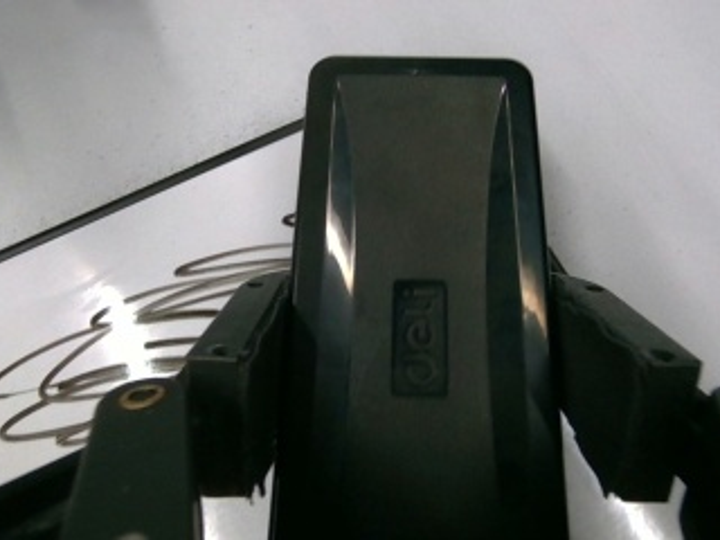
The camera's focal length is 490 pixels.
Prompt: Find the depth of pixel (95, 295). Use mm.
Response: 121 millimetres.

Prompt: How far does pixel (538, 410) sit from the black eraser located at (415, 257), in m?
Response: 0.032 metres.

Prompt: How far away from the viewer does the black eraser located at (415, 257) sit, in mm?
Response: 83 millimetres.

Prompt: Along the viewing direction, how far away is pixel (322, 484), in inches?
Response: 3.0 inches.

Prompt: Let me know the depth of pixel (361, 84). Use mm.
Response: 92 millimetres.

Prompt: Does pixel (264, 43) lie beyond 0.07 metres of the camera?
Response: Yep.

